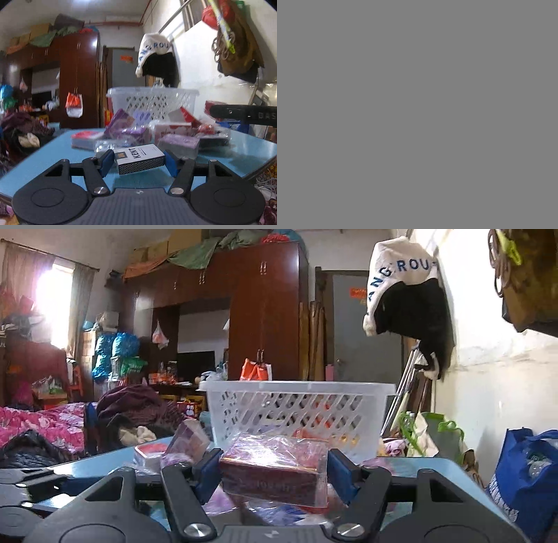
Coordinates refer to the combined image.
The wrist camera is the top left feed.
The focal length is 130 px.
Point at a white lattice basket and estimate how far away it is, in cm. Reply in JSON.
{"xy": [152, 101], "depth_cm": 34.6}
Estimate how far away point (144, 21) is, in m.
2.51
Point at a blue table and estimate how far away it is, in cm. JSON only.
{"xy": [69, 147], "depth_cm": 26.8}
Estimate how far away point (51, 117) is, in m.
2.22
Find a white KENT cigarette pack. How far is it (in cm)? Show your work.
Position in the image: (138, 159)
Edges: (116, 162), (164, 154)
Apparent size = √((164 - 116)² + (162 - 154)²) = 49 px
Real size ≈ 5.1 cm
Distance from the camera = focal length × real size / apparent size = 130 × 5.1 / 49 = 13.5 cm
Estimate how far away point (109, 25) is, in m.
2.54
